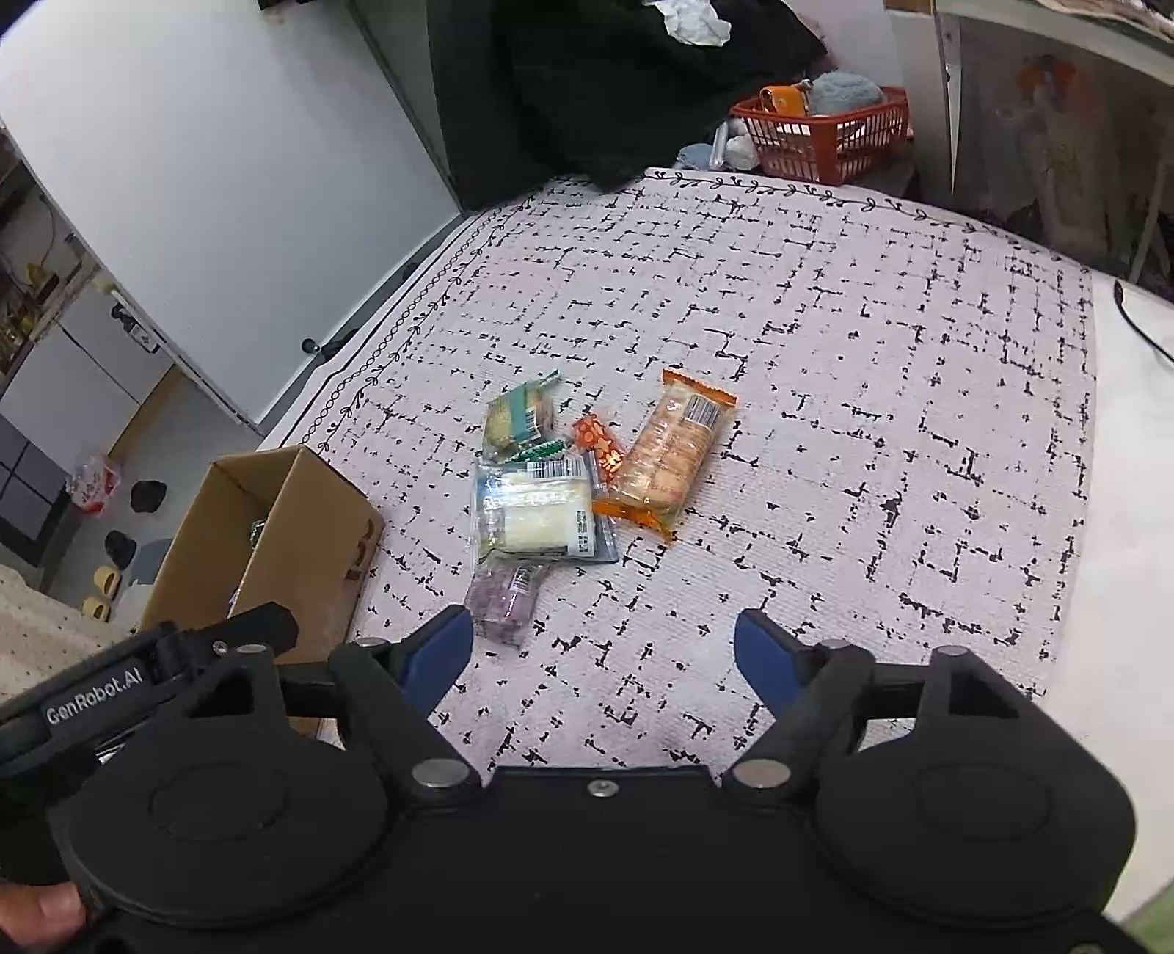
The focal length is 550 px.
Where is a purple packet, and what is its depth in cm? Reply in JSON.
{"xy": [507, 595], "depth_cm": 30.5}
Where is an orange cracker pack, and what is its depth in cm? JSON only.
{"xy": [672, 448], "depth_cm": 30.6}
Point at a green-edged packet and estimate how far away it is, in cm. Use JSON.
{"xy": [517, 418], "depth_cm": 37.6}
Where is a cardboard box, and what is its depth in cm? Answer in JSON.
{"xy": [308, 529], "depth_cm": 32.7}
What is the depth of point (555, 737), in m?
0.263
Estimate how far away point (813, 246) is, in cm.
40.0
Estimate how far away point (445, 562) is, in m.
0.361
